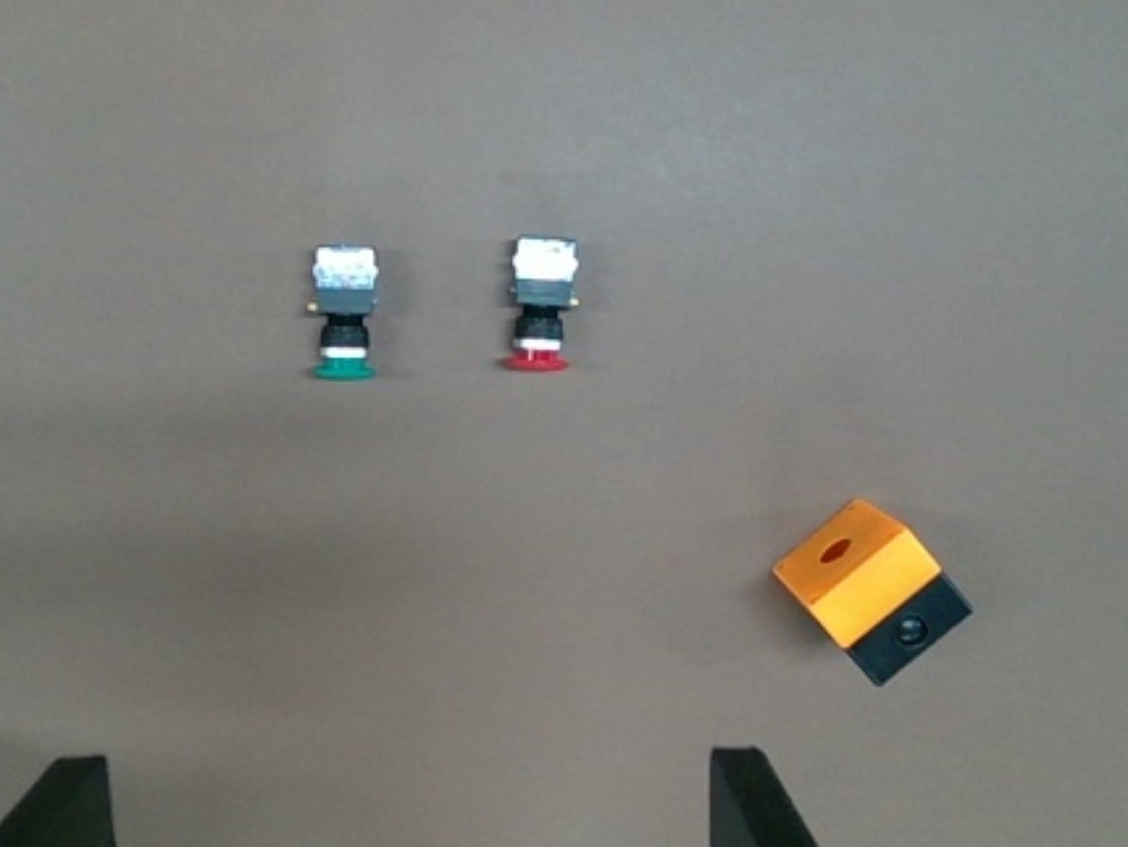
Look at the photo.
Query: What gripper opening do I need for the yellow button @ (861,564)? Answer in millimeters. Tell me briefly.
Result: 70 mm wide.
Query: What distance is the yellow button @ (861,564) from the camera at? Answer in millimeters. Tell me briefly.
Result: 567 mm, roughly.
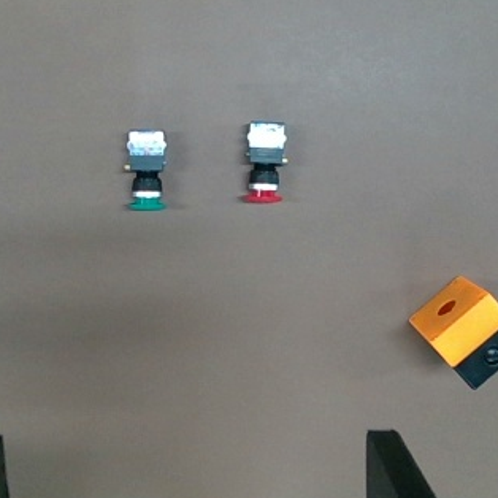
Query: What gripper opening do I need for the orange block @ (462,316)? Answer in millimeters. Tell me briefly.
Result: 71 mm wide.
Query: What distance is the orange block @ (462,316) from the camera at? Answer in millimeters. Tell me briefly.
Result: 565 mm, roughly.
